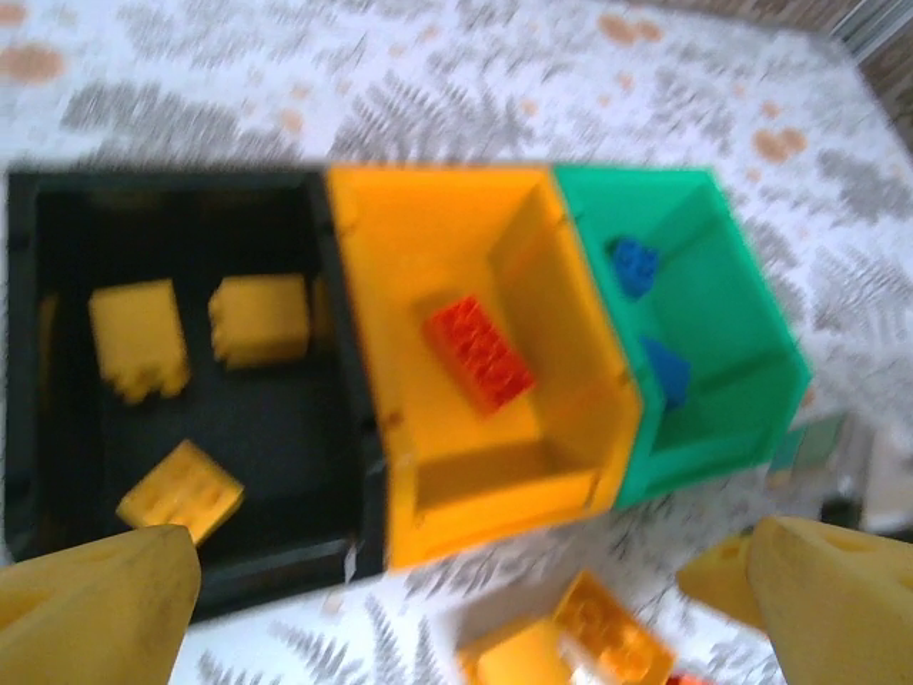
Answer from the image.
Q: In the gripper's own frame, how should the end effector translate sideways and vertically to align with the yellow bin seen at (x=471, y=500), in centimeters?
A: 0.2 cm right, 9.9 cm down
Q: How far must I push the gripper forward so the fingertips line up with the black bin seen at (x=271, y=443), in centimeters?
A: approximately 15.4 cm
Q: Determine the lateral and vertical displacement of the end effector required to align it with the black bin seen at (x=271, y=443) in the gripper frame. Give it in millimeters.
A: 95 mm left, 91 mm down
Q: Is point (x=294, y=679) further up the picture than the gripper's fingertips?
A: no
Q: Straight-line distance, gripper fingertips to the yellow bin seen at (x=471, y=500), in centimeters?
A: approximately 15.8 cm
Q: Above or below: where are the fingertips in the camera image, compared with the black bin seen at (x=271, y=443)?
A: below
